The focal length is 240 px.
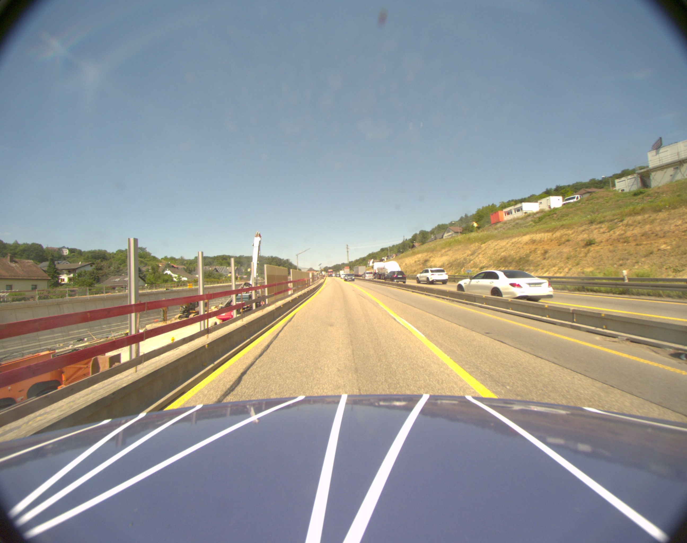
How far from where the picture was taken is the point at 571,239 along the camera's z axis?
2305 centimetres

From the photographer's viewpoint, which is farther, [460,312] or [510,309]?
[460,312]

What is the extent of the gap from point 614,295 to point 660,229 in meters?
9.98

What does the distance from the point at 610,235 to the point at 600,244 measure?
1.27m

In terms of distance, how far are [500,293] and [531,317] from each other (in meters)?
3.43

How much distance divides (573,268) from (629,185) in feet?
120

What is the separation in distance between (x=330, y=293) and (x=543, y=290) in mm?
13293

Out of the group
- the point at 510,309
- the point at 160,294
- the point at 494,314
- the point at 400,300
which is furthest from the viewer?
the point at 160,294

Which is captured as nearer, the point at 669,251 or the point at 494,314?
the point at 494,314

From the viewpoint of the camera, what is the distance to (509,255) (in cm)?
2855

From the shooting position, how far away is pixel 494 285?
1074 centimetres

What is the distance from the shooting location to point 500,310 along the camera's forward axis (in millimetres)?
8398

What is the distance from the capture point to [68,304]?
26781mm

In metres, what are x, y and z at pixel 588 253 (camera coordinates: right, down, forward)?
(19.63, -1.66, 19.43)

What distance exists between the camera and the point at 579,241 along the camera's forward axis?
21883 mm

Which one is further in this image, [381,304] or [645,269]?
[645,269]

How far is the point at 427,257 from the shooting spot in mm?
58976

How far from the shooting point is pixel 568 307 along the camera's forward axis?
9.60 metres

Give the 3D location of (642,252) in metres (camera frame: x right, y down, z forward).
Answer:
(19.55, -1.44, 15.87)

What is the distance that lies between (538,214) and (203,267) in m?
54.4

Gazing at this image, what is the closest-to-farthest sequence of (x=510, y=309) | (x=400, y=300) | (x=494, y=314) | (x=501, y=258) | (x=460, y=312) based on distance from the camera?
(x=510, y=309)
(x=494, y=314)
(x=460, y=312)
(x=400, y=300)
(x=501, y=258)

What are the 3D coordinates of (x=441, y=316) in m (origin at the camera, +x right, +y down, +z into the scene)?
(3.36, 1.47, 8.39)

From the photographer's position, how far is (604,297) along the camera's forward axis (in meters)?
12.0
